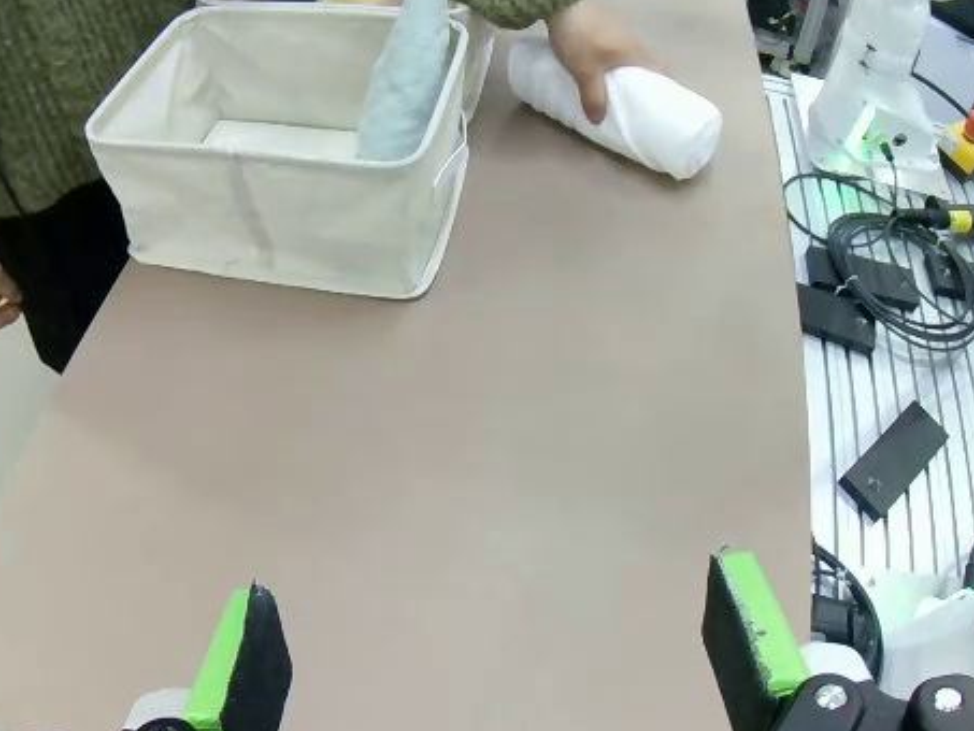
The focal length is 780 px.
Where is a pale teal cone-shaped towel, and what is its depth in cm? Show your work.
Location: (407, 78)
Endpoints: (383, 52), (443, 69)
Apparent size = √((443 - 383)² + (69 - 52)²) = 62 px
Physical size ≈ 5.1 cm
Distance = focal length · physical size / apparent size = 780 · 5.1 / 62 = 64.2 cm
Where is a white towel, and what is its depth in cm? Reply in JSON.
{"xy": [661, 123], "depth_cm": 67.6}
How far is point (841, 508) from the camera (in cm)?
67.0
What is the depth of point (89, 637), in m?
0.47
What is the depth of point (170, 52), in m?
0.67
